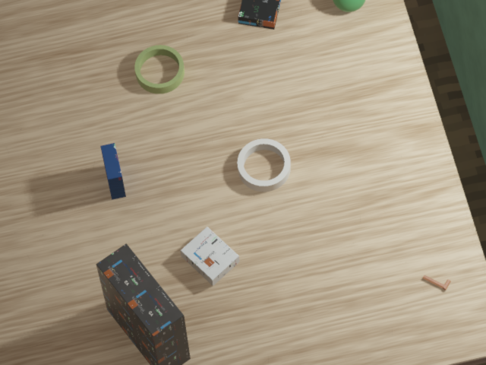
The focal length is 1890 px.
How far off is the box seen at (113,171) from whoever took this picture (m)?
Around 3.40 meters
Is it more than 1.5 meters from the camera to the surface at (386,2)? (Y/N)
Y
Give the depth of the surface at (169,142) relative to the camera. Give it in m.
Around 3.52 meters
